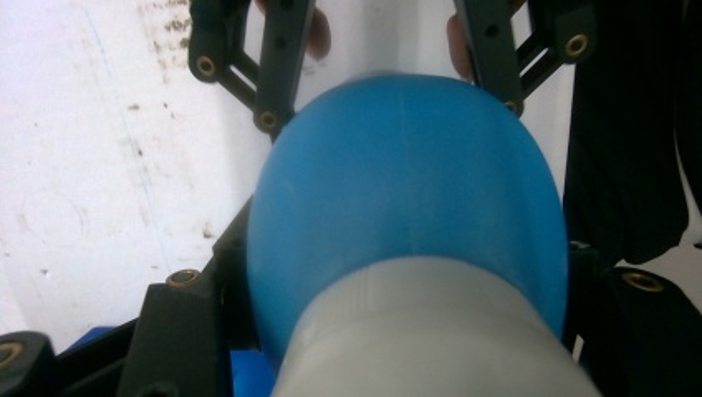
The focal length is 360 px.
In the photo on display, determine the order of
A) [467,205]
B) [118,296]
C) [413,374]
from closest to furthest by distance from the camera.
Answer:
[413,374]
[467,205]
[118,296]

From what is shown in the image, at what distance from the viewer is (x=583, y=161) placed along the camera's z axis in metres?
0.328

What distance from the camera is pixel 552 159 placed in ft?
0.777

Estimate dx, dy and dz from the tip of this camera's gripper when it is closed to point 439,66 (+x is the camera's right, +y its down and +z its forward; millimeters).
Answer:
(45, -84, 111)

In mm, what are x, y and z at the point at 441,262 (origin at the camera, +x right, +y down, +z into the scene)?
(17, 12, 68)

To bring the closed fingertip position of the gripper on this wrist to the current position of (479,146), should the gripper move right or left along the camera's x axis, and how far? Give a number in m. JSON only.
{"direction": "right", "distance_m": 0.018}

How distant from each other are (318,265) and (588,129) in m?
0.341

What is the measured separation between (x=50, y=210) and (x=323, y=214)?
309 mm

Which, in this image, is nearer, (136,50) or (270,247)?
(270,247)

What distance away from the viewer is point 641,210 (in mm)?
319

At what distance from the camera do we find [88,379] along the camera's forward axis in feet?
0.234

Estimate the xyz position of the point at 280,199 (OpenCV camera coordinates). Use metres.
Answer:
(-0.016, 0.000, 0.081)

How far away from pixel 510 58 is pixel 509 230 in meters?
0.044

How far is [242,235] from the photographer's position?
95 millimetres

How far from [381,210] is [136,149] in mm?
247

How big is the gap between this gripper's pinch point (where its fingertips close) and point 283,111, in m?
0.043

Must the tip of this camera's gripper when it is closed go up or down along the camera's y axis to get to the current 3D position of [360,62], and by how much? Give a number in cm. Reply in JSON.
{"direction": "up", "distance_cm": 8.8}

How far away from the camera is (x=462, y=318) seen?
54 millimetres

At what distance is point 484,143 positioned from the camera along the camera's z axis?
79 mm

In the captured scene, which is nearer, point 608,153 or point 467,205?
point 467,205

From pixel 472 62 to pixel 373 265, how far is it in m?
0.059

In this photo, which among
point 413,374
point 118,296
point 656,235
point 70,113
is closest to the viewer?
point 413,374

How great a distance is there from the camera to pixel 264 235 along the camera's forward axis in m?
0.082

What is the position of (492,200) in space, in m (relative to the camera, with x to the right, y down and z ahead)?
(0.030, 0.000, 0.076)

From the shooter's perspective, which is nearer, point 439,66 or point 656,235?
point 439,66

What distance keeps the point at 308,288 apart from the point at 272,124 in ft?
0.201

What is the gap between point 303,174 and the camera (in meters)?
0.079
